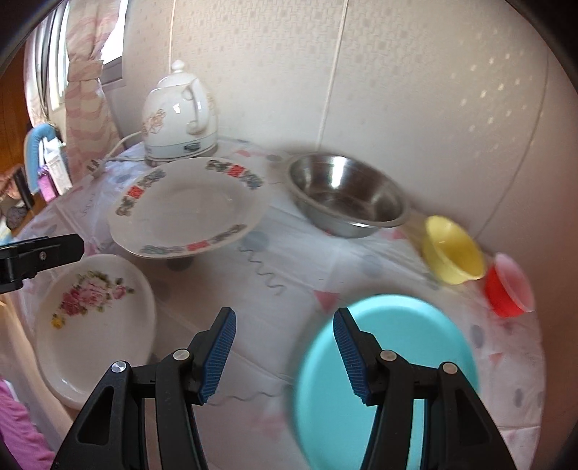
Question: How far are the point at 450,121 and the yellow bowl at 452,250 from each other? Round it. Tell me briefly.
Answer: Straight line: 22 centimetres.

Question: For the teal plate at 397,344 and the yellow bowl at 452,250, which is farther from the camera? Answer in a sentence.
Answer: That would be the yellow bowl.

Question: I'd like the distance from the camera to the steel bowl at 347,195. Round it. Tell me briefly.
Answer: About 32 centimetres.

Question: Determine whether the papered wall at 397,90 or the point at 382,330 is closer to the camera. Answer in a sentence.
Answer: It looks like the point at 382,330 is nearer.

Question: So how far away from us is the point at 279,328 in this picture? Round it. Tell me briefly.
Answer: 18 centimetres from the camera.

Question: What's the z-distance of the point at 450,121 from the camera? Round it. Tell me briefly.
Answer: Looks like 24 centimetres.

Question: Measure how far the teal plate at 397,344 and the steel bowl at 347,195 are from each other. Round it. Tell me briefly.
Answer: approx 22 centimetres

